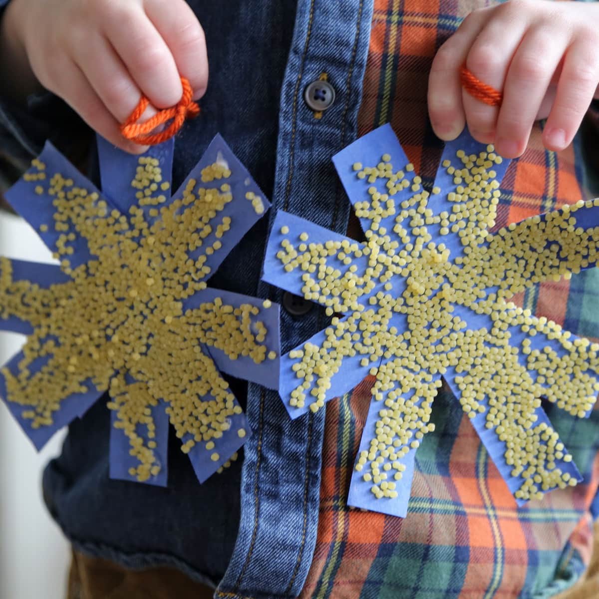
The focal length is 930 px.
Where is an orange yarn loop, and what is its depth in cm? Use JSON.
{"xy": [159, 119], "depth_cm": 28.7}
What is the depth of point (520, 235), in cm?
28.6
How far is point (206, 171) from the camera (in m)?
0.287
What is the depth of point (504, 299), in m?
0.288
